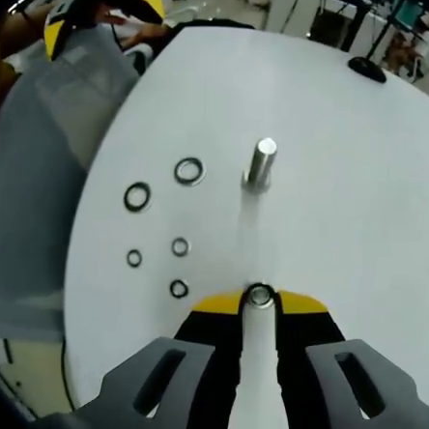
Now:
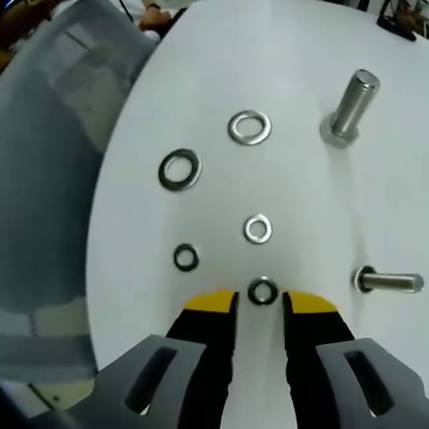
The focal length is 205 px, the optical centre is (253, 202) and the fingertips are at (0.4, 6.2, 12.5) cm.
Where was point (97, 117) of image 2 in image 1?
[83, 139]
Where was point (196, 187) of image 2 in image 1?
[148, 211]
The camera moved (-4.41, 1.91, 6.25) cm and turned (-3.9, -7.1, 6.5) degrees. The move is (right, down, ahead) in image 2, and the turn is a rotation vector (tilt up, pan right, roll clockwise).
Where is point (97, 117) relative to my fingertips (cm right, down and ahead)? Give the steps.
Match in image 1: (83, 139)
Lens distortion: too large to triangulate
Depth by eye ≈ 17.0 cm
Right of the camera ≈ -18.1 cm
Down from the camera ≈ -9.8 cm
From the fingertips = (right, down, depth) − fingertips = (-18.1, -9.8, 17.0) − (0.4, 6.2, 12.5) = (-18.5, -16.0, 4.5) cm
Between the fingers? no
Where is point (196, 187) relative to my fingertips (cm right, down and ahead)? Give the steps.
Match in image 1: (148, 211)
Lens distortion: too large to triangulate
Depth by eye ≈ 14.6 cm
Right of the camera ≈ -4.2 cm
Down from the camera ≈ -1.0 cm
From the fingertips = (right, down, depth) − fingertips = (-4.2, -1.0, 14.6) − (0.4, 6.2, 12.5) = (-4.6, -7.2, 2.1) cm
Between the fingers? no
